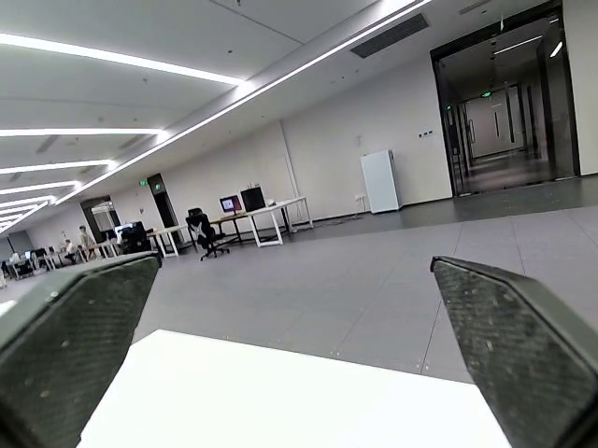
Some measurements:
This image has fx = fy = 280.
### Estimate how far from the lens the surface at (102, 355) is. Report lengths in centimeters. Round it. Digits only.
7

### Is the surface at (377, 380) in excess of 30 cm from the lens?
yes

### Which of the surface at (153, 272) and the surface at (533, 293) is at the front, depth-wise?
surface at (533, 293)

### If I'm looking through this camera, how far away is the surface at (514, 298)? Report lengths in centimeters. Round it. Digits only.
6

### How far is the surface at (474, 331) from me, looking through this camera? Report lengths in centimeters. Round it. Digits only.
8

